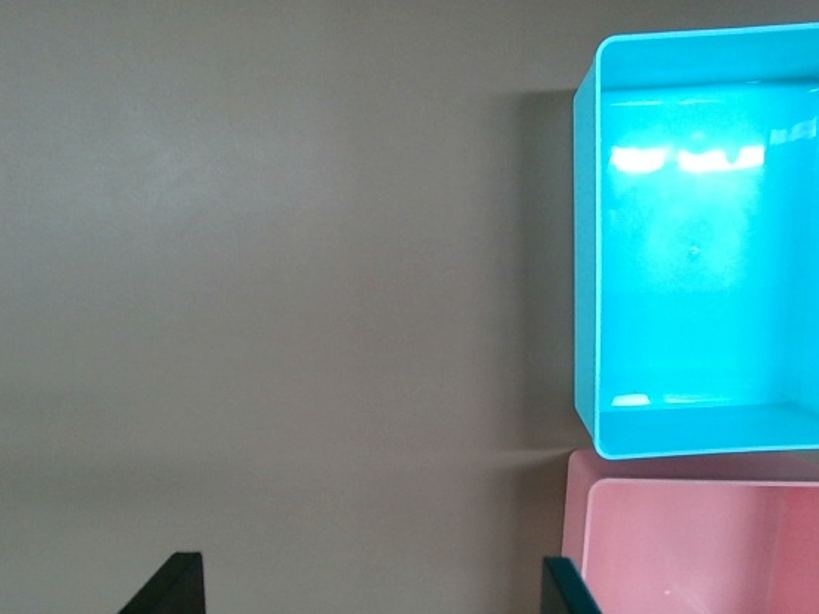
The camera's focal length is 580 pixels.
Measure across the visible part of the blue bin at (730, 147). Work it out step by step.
Real span ~ 32.4 cm
Edge pixels: (730, 31), (732, 451)
Span in pixels = sqrt((732 - 730)**2 + (451 - 31)**2) = 420 px
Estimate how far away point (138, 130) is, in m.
0.53
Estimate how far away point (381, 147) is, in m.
0.53
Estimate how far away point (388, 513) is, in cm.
60.2
